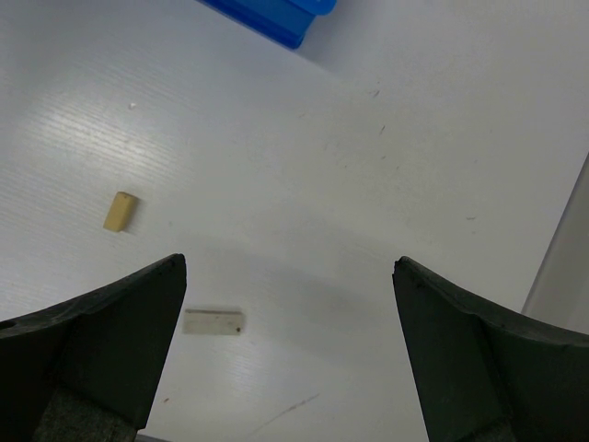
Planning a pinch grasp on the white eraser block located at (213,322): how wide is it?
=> 23 mm
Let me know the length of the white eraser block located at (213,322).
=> 56 mm
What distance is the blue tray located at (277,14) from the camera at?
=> 295 mm
